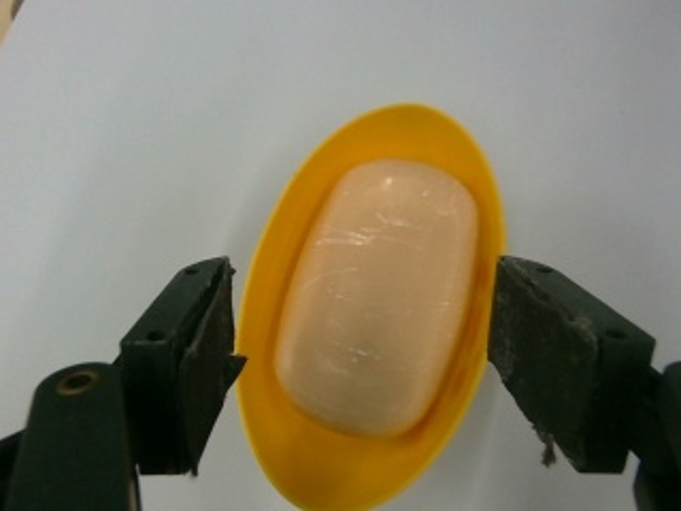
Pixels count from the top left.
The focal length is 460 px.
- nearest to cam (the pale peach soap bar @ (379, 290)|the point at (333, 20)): pale peach soap bar @ (379, 290)
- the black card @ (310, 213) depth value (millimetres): not in frame
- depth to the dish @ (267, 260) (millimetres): 182
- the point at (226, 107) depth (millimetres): 238
